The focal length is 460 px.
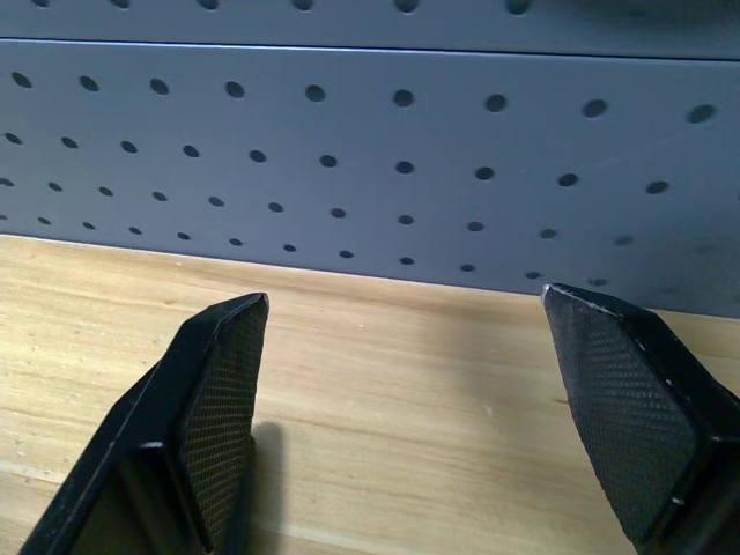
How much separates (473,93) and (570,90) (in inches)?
0.96

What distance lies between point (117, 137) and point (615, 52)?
0.156 metres

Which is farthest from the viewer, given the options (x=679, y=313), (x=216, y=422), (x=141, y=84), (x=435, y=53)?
(x=679, y=313)

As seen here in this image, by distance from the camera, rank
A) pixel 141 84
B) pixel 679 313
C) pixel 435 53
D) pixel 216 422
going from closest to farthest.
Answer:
pixel 216 422 < pixel 435 53 < pixel 141 84 < pixel 679 313

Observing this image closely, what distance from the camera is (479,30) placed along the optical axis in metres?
0.110

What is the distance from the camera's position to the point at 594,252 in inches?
6.38

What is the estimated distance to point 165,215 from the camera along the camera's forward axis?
0.636 ft

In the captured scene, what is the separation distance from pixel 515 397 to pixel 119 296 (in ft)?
0.548

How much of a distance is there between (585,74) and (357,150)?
66 mm

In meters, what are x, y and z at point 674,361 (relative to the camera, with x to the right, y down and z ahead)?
(0.046, 0.013, 0.066)

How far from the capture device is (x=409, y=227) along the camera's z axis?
175 millimetres

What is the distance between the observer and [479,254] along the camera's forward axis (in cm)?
18.1

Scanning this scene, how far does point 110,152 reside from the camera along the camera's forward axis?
0.546ft

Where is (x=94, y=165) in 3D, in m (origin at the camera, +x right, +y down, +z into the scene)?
(-0.104, -0.043, 0.175)

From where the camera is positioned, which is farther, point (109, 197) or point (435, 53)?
point (109, 197)

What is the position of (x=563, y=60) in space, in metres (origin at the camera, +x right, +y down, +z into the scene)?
(0.049, -0.053, 0.111)

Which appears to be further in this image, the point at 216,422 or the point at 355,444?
the point at 355,444

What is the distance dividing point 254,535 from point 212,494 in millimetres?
89

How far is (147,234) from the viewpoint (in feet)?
0.678

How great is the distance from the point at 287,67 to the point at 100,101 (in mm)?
70

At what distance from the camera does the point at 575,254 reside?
0.166 meters

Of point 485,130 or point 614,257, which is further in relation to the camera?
point 614,257

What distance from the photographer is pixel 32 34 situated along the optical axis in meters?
0.135
